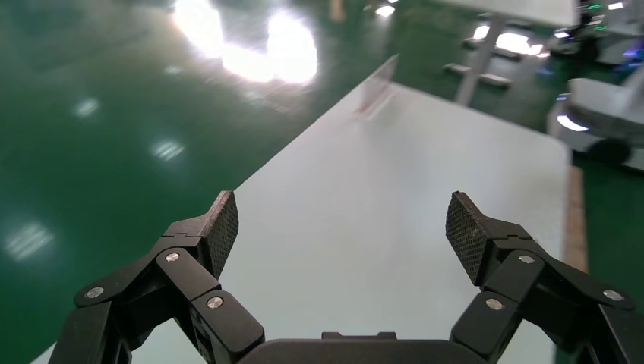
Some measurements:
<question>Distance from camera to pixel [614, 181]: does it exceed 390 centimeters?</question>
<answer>no</answer>
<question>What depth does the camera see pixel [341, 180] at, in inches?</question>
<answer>26.2 inches</answer>
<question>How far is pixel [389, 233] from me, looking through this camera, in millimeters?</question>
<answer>599 millimeters</answer>
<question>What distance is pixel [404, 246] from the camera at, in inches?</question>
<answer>23.0 inches</answer>
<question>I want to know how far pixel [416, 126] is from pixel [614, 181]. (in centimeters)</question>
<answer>174.0 centimeters</answer>
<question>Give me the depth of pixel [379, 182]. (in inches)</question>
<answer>26.8 inches</answer>
